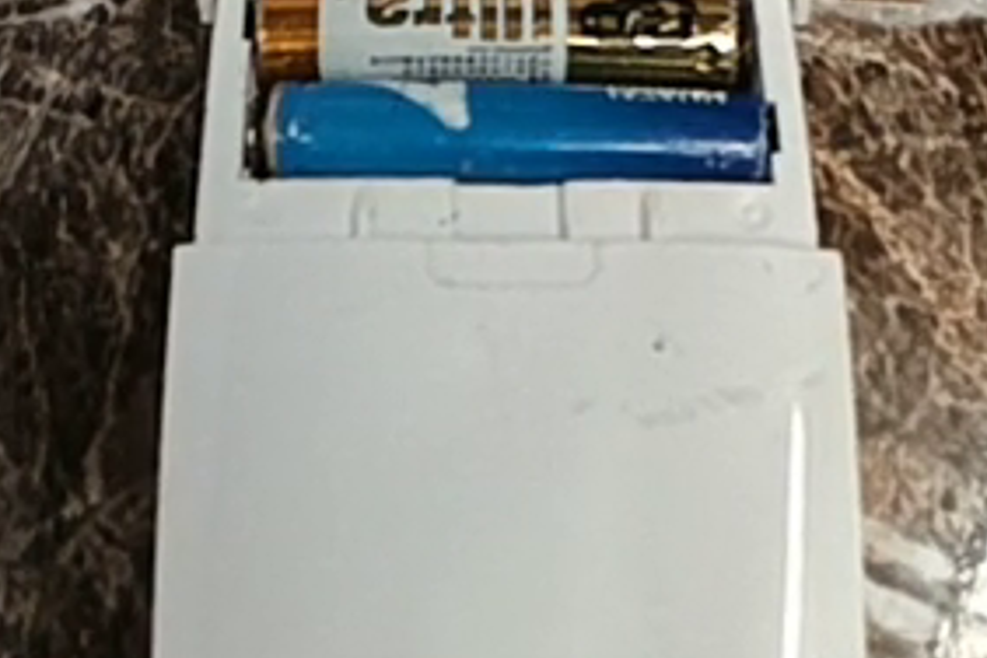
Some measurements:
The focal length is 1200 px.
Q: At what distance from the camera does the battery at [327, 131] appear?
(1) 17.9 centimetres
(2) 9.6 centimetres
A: 2
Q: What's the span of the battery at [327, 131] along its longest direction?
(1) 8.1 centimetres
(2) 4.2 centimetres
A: 2
